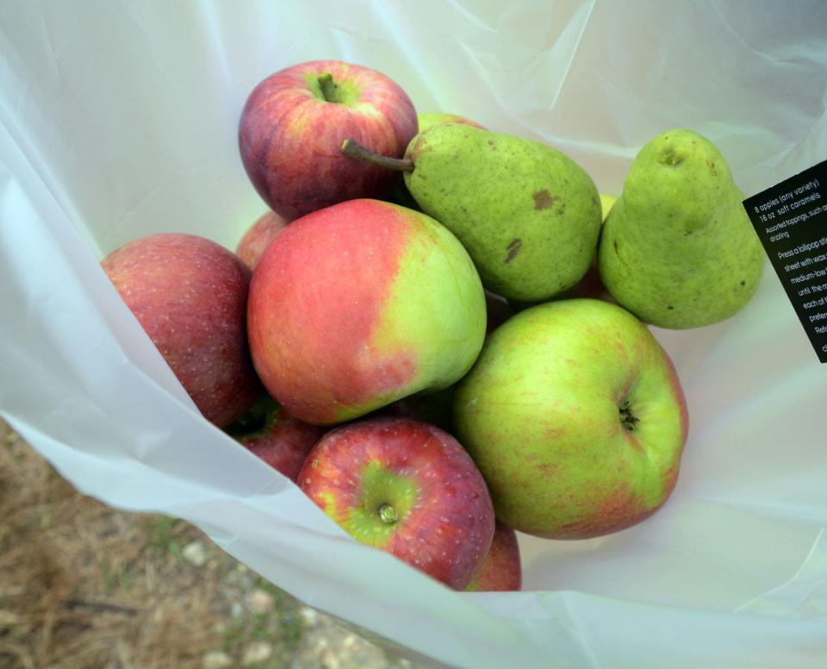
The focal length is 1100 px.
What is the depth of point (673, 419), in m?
0.393
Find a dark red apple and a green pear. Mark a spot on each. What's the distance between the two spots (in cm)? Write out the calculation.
Dark red apple: at (405, 494), depth ≈ 35.2 cm
Green pear: at (505, 206), depth ≈ 38.0 cm
Difference across the image ≈ 10.2 cm
Depth difference = 38.0 - 35.2 = 2.8 cm
Distance = sqrt(difference across the image^2 + depth difference^2) = sqrt(10.2^2 + 2.8^2) = 10.6 cm
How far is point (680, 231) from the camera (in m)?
0.363
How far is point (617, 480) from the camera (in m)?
0.373
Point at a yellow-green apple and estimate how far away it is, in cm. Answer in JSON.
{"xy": [573, 420], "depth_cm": 36.4}
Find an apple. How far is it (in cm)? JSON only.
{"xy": [363, 311], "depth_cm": 34.8}
